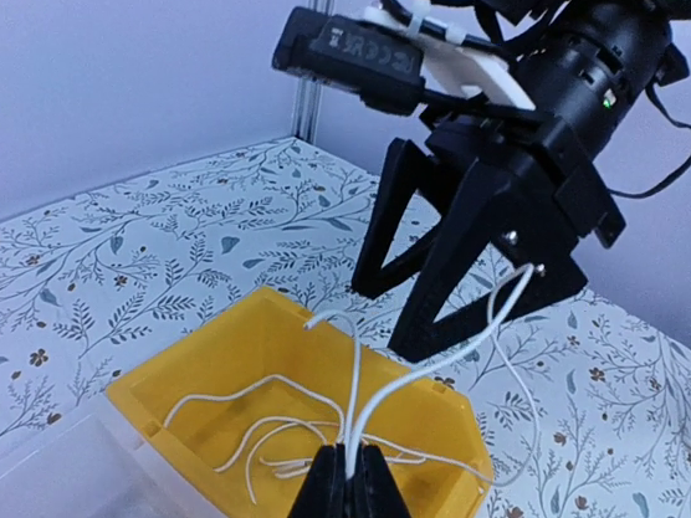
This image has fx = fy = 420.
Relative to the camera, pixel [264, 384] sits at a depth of 0.28 meters.
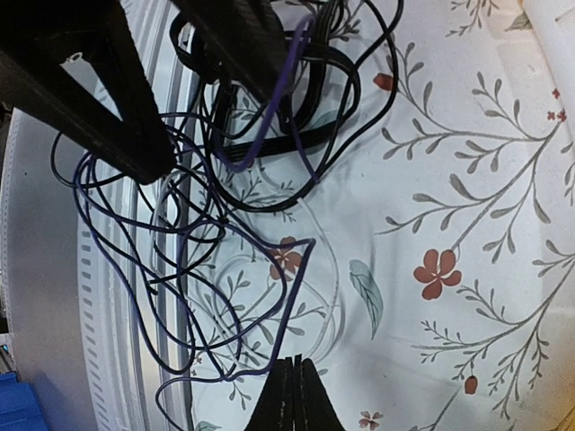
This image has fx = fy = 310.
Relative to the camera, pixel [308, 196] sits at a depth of 0.13 meters.
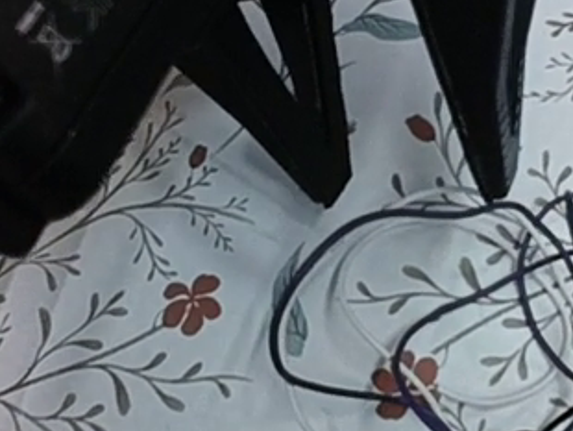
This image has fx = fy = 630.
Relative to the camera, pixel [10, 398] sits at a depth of 0.17 meters.
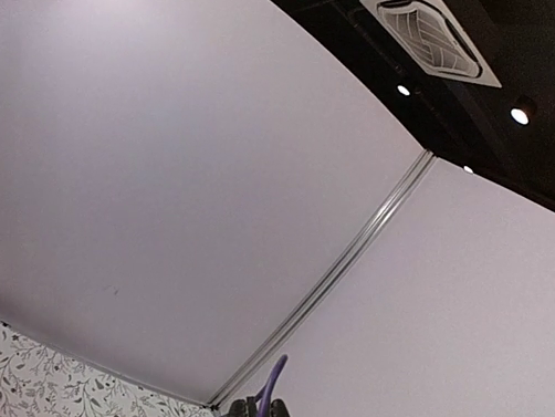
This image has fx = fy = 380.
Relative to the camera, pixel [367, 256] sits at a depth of 0.93 meters.
